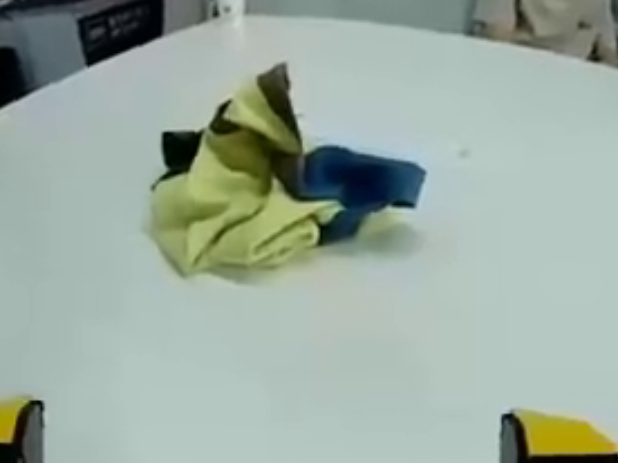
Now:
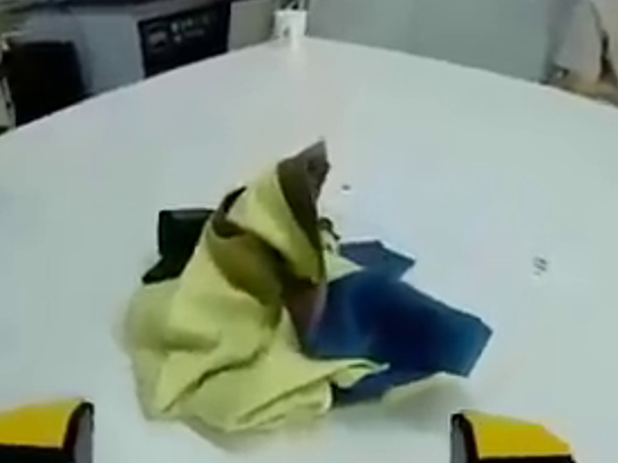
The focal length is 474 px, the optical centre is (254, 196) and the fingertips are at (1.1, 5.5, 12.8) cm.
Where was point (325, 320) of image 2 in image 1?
[305, 177]
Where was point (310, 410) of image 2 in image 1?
[304, 240]
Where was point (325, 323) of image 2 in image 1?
[306, 179]
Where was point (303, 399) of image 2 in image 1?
[298, 231]
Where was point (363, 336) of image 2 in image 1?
[334, 186]
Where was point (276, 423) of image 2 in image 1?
[281, 257]
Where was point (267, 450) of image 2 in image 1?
[275, 281]
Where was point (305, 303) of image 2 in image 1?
[290, 166]
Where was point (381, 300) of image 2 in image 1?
[344, 164]
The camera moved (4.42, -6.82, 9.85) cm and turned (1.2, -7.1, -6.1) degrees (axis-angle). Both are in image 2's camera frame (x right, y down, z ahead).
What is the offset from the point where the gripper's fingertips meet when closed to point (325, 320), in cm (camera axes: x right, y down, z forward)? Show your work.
Match in image 1: (305, 177)
Lens distortion: small
Without the rotation = (305, 177) rotated by (-1.2, 7.1, 6.1) degrees = (367, 195)
Parallax in y = 195 - 320 = -125 px
Pixels from centre = 195 - 196 = -1 px
Depth = (focal length * move down - pixels from centre * move ahead) / parallax = (474 * (-6.82) - (-1) * 9.85) / (-125) = (-3232.68 - (-9.85)) / (-125) = -3222.83 / (-125) = 25.8 cm
Right of the camera ≈ 4.0 cm
Down from the camera ≈ 7.0 cm
Offset = (right, down, depth) - fingertips = (4.0, 7.0, 25.8) - (1.1, 5.5, 12.8) = (2.9, 1.5, 13.0) cm
Between the fingers? no
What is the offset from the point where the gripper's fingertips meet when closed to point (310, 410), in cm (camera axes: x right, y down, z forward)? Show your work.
Match in image 1: (304, 240)
Lens distortion: too large to triangulate
Depth ≈ 24.2 cm
Right of the camera ≈ 3.1 cm
Down from the camera ≈ 11.9 cm
Offset = (right, down, depth) - fingertips = (3.1, 11.9, 24.2) - (1.1, 5.5, 12.8) = (2.0, 6.4, 11.4) cm
Between the fingers? no
